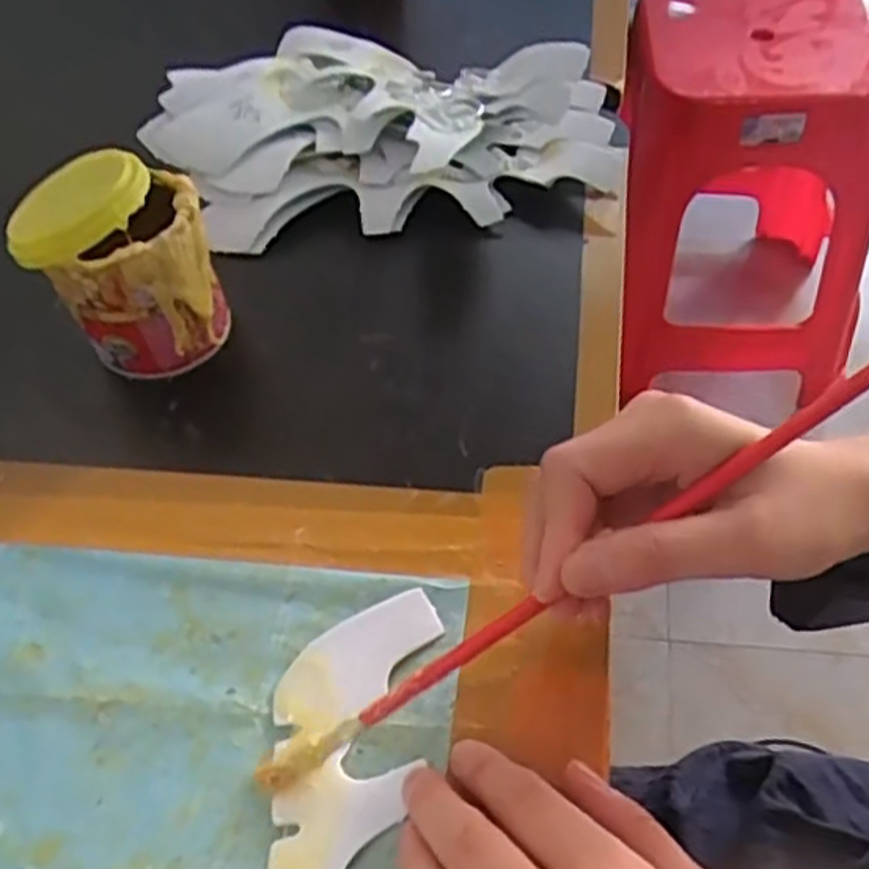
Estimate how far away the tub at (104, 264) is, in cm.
40.5
